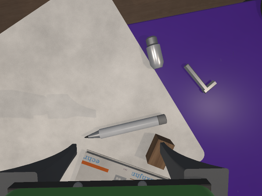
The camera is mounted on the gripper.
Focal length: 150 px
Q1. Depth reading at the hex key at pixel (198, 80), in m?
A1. I'd estimate 0.240 m.

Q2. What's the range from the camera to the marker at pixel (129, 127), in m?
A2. 0.236 m, roughly.

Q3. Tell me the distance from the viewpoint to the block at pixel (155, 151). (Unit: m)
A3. Its depth is about 0.230 m.

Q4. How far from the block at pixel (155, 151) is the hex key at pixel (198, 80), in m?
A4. Around 0.130 m.

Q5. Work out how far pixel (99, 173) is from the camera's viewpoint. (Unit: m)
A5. Looks like 0.247 m.

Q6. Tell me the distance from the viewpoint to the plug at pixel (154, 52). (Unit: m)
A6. Estimated at 0.220 m.

